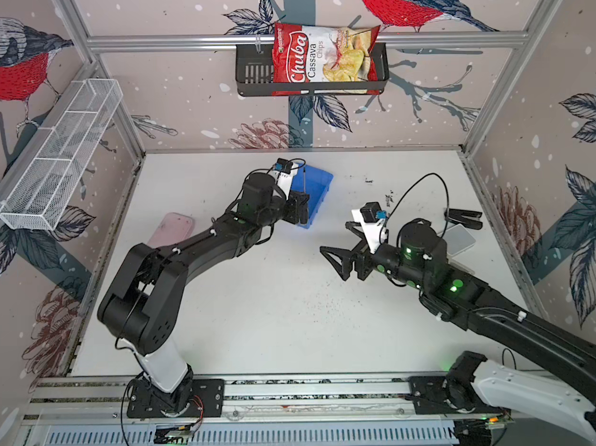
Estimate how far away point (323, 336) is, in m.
0.838
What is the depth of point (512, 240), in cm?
104.9
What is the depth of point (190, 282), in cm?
55.0
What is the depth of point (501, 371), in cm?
61.5
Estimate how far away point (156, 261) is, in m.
0.512
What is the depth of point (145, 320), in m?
0.464
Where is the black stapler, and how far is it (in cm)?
(466, 218), 101.9 cm
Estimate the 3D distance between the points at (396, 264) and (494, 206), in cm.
69.9
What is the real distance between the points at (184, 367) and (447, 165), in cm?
102.0
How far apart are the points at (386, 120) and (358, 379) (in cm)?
79.8
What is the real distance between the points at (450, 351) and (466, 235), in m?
0.327
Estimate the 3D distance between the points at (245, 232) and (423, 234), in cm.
32.0
